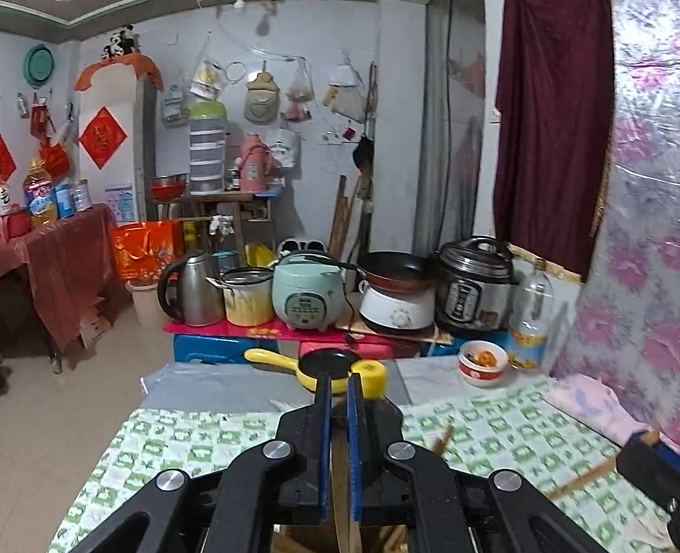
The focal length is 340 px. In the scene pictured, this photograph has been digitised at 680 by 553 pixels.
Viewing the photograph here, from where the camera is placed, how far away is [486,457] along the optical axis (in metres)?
0.50

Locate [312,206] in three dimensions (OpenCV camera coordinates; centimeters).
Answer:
(-19.9, -51.9, 248.1)

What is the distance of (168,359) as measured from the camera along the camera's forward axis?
1.60m

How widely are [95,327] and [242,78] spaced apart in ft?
6.35

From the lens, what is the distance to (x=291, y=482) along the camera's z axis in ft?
0.23

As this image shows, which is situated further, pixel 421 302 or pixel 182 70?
pixel 182 70

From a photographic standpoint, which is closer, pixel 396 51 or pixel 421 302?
pixel 421 302

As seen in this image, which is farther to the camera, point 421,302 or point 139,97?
point 139,97

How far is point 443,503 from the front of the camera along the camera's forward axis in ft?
0.19

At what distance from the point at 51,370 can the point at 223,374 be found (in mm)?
1456

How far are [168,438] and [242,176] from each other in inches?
70.75

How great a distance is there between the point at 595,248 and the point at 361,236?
186.1 centimetres

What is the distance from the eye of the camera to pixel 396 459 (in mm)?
73

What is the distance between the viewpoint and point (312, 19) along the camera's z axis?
1.98m

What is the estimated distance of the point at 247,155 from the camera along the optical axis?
6.457ft

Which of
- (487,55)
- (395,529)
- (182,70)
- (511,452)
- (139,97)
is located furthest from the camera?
(182,70)

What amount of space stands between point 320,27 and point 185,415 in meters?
2.52

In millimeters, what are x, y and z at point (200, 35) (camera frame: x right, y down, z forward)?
(-1027, -1824, 1937)

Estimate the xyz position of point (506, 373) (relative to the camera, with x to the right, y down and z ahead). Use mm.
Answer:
(414, 235, 755)

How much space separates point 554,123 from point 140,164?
7.805ft

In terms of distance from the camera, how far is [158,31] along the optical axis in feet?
6.14

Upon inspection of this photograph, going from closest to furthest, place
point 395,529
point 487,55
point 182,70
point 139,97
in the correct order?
point 395,529 → point 487,55 → point 139,97 → point 182,70

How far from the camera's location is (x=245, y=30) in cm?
196.7
